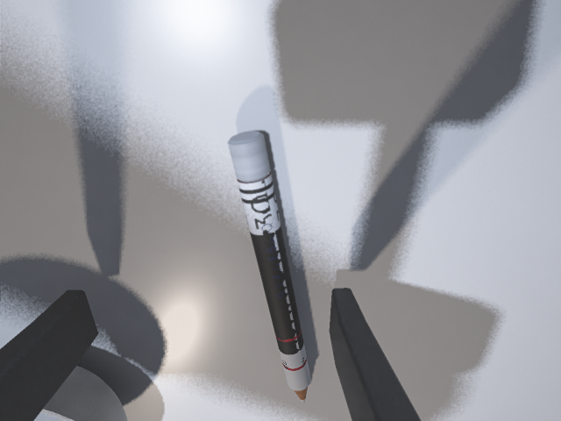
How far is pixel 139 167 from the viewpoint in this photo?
4.39 inches

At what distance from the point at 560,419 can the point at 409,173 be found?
181mm

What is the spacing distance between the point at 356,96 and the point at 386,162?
2.5 cm

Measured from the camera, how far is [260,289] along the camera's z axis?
0.449ft

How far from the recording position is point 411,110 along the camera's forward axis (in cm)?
10.3

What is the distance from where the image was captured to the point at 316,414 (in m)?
0.178

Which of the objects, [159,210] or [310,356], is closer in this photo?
[159,210]

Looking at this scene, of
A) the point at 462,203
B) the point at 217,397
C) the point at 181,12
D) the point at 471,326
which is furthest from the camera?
the point at 217,397

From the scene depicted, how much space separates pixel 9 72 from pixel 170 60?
4.8 centimetres

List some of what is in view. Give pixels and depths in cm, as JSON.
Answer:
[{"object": "marker", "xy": [271, 253], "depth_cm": 11.5}]

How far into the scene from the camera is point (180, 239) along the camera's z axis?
0.410 ft

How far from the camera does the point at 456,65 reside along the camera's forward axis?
3.83 inches

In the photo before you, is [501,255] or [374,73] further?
[501,255]

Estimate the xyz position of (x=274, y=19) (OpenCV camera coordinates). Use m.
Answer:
(-0.002, -0.053, 0.092)

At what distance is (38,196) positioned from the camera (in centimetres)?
11.7

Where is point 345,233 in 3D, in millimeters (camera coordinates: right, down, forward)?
(25, 9, 124)

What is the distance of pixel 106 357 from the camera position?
0.156 m

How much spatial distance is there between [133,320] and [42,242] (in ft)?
0.160
